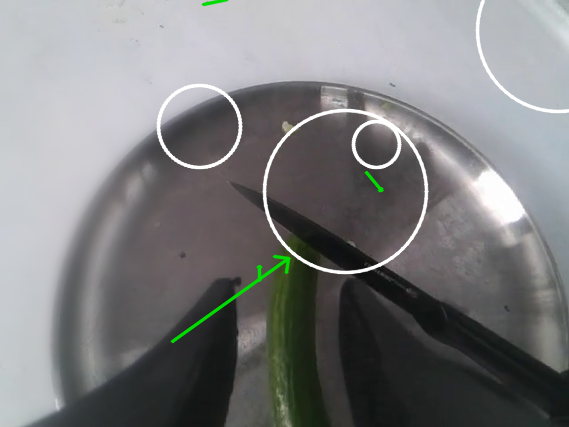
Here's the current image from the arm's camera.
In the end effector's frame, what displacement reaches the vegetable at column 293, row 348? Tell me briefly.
The fingertips need to go 3 millimeters right, 67 millimeters down and 65 millimeters forward.
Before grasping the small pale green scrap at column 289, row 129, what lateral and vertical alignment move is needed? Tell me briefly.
Shift it 2 millimeters right and 13 millimeters up.
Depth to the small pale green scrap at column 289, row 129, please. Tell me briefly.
The small pale green scrap at column 289, row 129 sits about 275 millimeters away.
